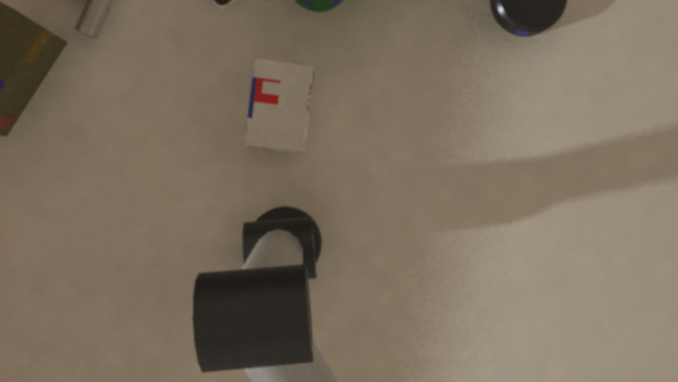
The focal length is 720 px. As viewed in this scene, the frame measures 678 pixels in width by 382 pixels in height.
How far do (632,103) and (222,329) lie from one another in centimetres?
62.1

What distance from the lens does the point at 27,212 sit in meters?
0.838

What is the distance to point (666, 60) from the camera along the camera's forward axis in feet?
2.784

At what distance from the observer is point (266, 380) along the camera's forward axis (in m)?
0.463

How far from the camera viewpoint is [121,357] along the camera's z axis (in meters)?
0.842

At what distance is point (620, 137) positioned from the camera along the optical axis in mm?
849

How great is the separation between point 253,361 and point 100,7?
1.718 ft

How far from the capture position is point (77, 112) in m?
0.837

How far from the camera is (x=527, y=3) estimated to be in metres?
0.809

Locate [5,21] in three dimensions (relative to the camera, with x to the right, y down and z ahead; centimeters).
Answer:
(-34.6, -17.6, 75.7)

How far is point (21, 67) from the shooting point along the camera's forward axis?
768 millimetres

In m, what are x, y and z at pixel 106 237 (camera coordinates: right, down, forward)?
(-0.267, 0.054, 0.840)

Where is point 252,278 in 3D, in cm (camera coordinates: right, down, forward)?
(-5.4, 5.5, 45.3)

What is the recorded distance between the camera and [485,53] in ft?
2.770
